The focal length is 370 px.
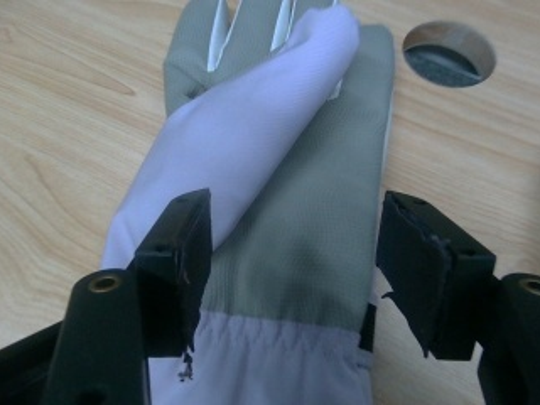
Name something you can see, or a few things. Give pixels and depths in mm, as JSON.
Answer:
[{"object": "glove", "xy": [282, 194], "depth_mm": 129}]

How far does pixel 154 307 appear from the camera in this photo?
0.231 feet

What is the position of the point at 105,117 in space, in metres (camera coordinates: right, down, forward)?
(-0.087, -0.045, 0.191)

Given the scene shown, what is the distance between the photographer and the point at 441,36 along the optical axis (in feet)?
0.699

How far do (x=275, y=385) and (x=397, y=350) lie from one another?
7.0 centimetres

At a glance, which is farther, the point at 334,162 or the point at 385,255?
the point at 334,162

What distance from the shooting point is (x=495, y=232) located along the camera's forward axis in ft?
0.534

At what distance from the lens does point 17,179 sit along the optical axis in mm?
176

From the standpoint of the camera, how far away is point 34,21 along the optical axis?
0.725 feet

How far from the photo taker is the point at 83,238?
16.4cm

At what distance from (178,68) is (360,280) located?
13.2 cm

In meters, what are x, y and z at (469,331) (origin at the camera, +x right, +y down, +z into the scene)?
(0.039, 0.025, 0.072)

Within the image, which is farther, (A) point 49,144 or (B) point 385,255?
(A) point 49,144

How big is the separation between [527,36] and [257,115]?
7.38 inches

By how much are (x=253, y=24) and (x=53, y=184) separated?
127 millimetres

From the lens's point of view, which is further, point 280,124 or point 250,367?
point 280,124

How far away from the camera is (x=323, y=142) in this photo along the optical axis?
147 millimetres

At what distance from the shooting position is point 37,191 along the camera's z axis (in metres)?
0.174
